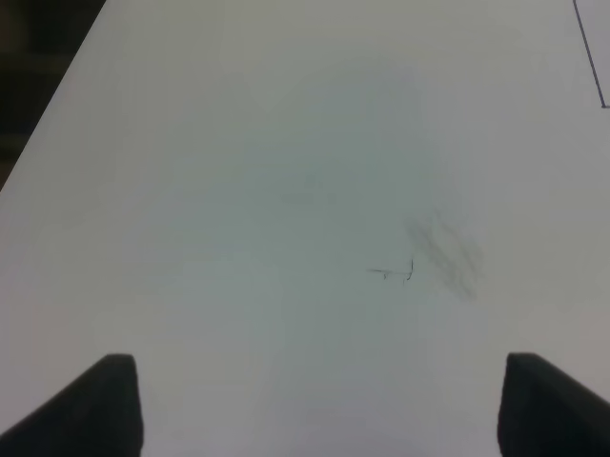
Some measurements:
the surface at (407, 332) z distance from camera (centimetres): 36.7
the surface at (158, 362) range from camera (centimetres): 36.2
less depth (the surface at (40, 36) vs the surface at (403, 14)): surface at (403, 14)
